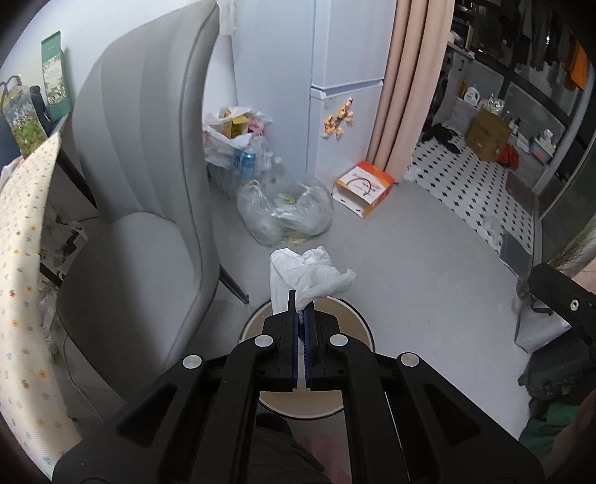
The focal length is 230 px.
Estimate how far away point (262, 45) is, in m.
0.627
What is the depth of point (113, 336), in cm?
32.1
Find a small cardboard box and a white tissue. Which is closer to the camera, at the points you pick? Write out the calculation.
Small cardboard box: at (365, 185), depth ≈ 105.7 cm
White tissue: at (309, 273), depth ≈ 13.0 cm
Compare the depths: 13.0 < 105.7
Answer: white tissue
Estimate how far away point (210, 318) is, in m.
0.785
